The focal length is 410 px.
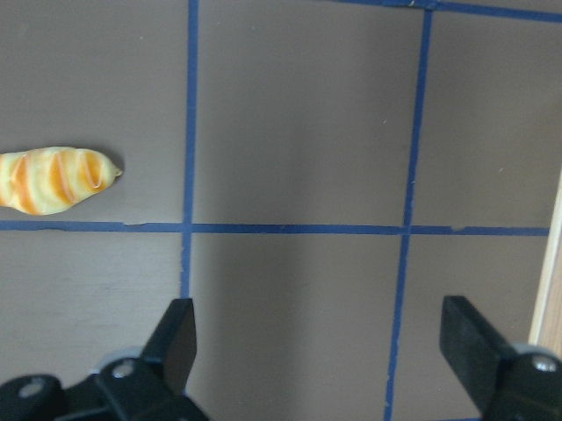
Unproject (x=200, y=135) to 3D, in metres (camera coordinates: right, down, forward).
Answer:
(-0.089, -0.075, 0.418)

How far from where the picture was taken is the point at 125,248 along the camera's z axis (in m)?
0.423

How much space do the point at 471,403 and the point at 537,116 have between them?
13.86 inches

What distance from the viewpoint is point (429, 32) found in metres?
0.433

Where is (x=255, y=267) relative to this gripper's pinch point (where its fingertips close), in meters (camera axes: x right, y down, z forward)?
(-0.047, 0.024, 0.285)

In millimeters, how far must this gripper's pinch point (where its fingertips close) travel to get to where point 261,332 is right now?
314

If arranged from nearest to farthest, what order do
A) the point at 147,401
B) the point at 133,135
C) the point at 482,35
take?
the point at 147,401 → the point at 133,135 → the point at 482,35

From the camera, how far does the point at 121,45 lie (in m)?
0.397

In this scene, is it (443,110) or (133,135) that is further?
(443,110)

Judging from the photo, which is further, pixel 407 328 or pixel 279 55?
pixel 407 328

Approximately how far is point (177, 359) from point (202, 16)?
1.213 ft

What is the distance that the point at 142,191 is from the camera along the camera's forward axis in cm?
41.8

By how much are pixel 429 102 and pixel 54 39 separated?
0.382m

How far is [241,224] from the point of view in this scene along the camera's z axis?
436mm

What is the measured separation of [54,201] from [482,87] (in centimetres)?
45.2

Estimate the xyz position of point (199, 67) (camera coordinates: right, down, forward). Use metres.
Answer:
(-0.088, -0.141, 0.409)

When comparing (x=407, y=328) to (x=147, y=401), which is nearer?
(x=147, y=401)

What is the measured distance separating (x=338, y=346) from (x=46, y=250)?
327 millimetres

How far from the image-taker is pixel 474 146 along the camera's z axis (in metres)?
0.457

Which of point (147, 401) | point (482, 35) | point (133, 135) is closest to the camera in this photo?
point (147, 401)

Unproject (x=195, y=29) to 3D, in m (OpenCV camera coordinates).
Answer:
(-0.091, -0.177, 0.403)

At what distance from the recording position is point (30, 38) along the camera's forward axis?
1.265ft

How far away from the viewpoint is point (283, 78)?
1.381 ft

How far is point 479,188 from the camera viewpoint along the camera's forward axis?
46.5 centimetres

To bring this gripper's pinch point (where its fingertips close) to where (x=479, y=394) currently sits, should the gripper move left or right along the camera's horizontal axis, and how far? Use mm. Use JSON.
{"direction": "right", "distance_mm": 43}

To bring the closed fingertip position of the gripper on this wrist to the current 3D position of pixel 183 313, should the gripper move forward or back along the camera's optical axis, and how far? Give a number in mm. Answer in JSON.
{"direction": "back", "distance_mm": 29}

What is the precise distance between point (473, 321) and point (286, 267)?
33.0 cm
